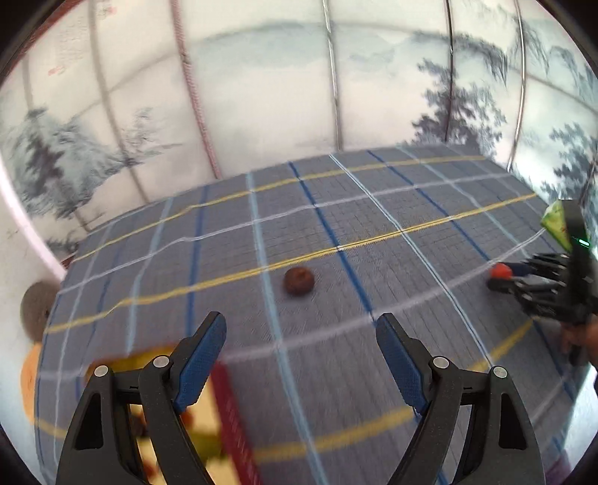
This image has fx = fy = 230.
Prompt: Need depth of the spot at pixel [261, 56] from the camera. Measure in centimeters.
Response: 55 cm

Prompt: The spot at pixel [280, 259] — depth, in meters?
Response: 0.31 m

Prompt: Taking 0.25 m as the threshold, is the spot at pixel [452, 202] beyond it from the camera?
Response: Yes

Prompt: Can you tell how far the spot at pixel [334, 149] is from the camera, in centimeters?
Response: 86 cm

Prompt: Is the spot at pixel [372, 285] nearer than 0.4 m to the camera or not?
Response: Yes

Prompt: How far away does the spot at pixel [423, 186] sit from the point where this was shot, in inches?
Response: 16 in

